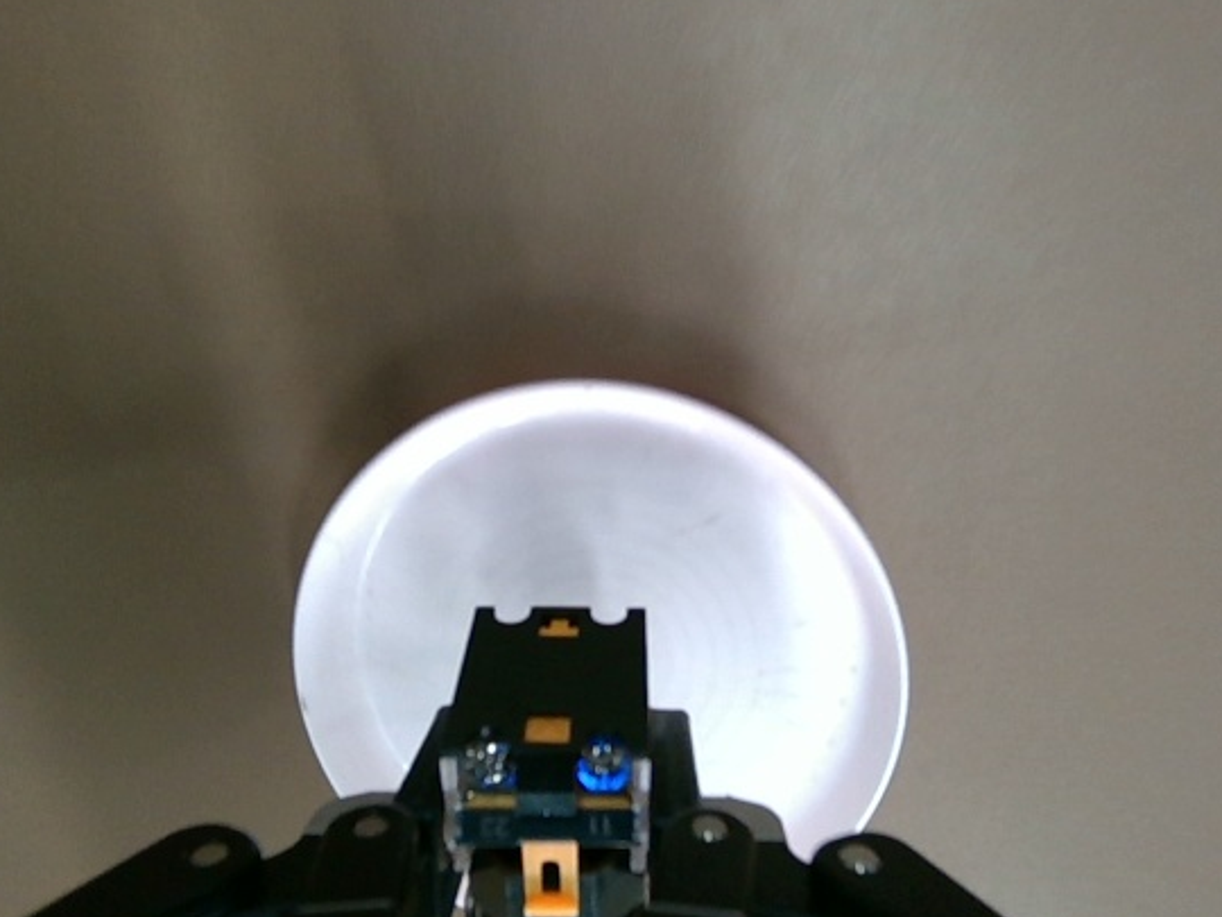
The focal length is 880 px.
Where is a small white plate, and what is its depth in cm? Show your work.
Pixel: (603, 496)
Edge pixels: (307, 564), (903, 646)
Size in the image = √((903 - 307)² + (646 - 564)²) = 602 px
Physical size ≈ 18.0 cm
Distance = focal length · physical size / size in the image = 880 · 18.0 / 602 = 26.3 cm
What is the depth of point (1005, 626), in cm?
26.5
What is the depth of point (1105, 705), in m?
0.268
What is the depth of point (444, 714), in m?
0.157
